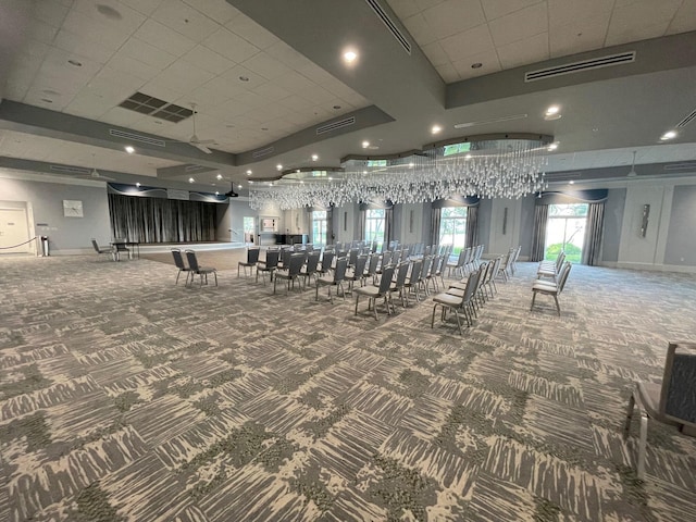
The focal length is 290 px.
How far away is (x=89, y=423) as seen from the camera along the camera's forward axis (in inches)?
93.9

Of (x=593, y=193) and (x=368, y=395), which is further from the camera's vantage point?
(x=593, y=193)

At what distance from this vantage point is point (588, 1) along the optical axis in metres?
3.03

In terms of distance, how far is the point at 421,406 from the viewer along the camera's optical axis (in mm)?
2695

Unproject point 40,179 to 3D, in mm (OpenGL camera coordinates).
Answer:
(-13970, 3684, -13000)

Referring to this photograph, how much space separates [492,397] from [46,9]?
6506mm

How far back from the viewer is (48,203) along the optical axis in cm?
1330

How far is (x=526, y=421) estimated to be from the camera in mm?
2514

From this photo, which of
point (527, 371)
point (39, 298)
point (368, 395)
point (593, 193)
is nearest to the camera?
point (368, 395)

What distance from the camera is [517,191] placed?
9516mm

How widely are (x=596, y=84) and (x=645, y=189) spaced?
461 inches

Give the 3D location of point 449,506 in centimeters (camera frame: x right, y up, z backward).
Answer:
(62, -149, -174)

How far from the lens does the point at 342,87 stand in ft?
16.7

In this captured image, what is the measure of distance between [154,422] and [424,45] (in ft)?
17.2

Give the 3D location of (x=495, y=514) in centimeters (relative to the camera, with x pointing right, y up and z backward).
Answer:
(87, -150, -169)

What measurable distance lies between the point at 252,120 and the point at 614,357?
26.2 ft

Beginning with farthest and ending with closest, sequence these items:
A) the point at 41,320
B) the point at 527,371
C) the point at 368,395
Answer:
the point at 41,320 → the point at 527,371 → the point at 368,395

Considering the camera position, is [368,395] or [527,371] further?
[527,371]

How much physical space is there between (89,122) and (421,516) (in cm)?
967

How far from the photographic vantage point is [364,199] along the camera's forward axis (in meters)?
15.0

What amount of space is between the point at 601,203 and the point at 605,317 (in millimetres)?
9910

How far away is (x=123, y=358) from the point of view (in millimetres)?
3520

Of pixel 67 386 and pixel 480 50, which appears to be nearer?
pixel 67 386
